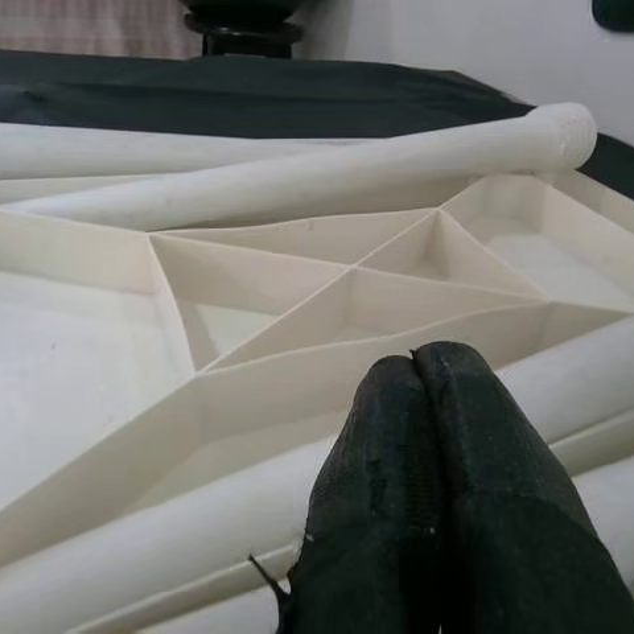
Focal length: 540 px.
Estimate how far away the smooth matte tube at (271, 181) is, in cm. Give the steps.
Actual size ≈ 34.7 cm
Edge pixels: (51, 215), (596, 131)
Size in pixels = √((596 - 51)² + (215 - 131)²) = 551 px
Distance = focal length × actual size / size in pixels = 540 × 34.7 / 551 = 34.0 cm
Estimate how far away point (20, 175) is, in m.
0.277
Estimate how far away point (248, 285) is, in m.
0.253
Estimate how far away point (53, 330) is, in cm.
22.6
